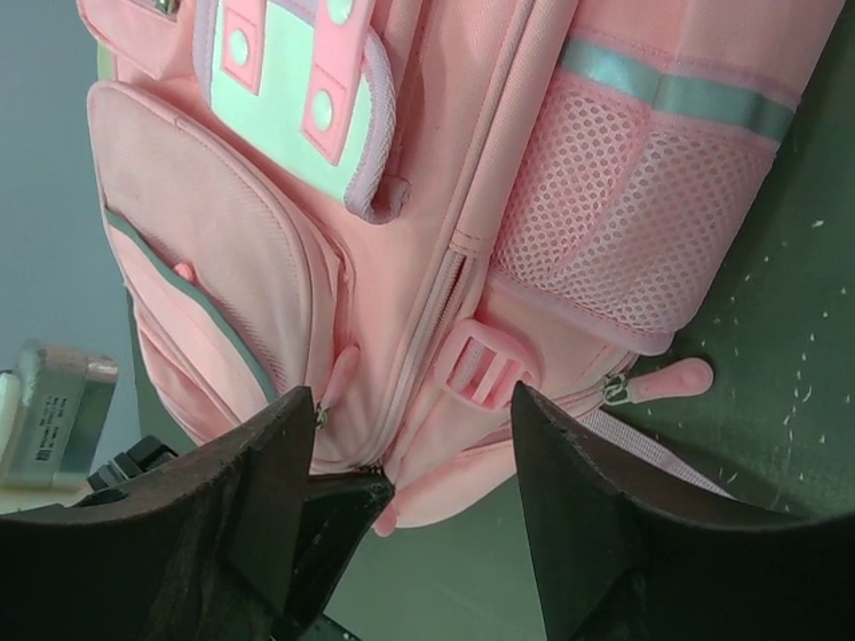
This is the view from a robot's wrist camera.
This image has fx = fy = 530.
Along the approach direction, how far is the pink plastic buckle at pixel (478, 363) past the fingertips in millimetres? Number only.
37
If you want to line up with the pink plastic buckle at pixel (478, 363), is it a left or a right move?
right
